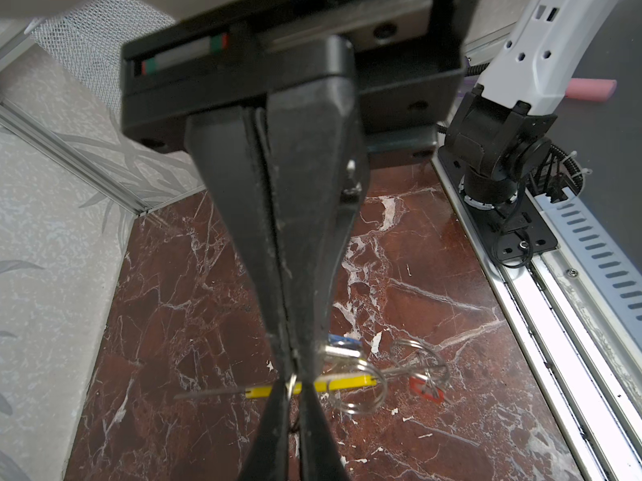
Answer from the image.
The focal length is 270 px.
(1) Estimate depth: the surface at column 106, row 273. Give it in m. Return JSON.
Solution: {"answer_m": 0.611}
(2) is the surface at column 161, row 90 nearer to camera compared to the surface at column 15, row 300
Return JSON.
Solution: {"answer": true}
(3) What's the distance to the surface at column 600, row 287 from the camera position in m? Return JSON.
Solution: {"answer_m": 0.327}
(4) Find the depth of the surface at column 269, row 455. Give it in m. Return JSON.
Solution: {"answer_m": 0.062}
(5) distance the surface at column 600, row 287 and the surface at column 15, row 300
Give it in m. Return JSON.
Solution: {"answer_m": 0.868}
(6) Tell me: the surface at column 503, row 77 or the surface at column 114, row 387, which is nearer the camera? Return JSON.
Solution: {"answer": "surface at column 503, row 77"}
(7) If I drew a straight line from the surface at column 503, row 77 to the surface at column 106, row 273, how long would it be in m? Return JSON.
Solution: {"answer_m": 0.801}
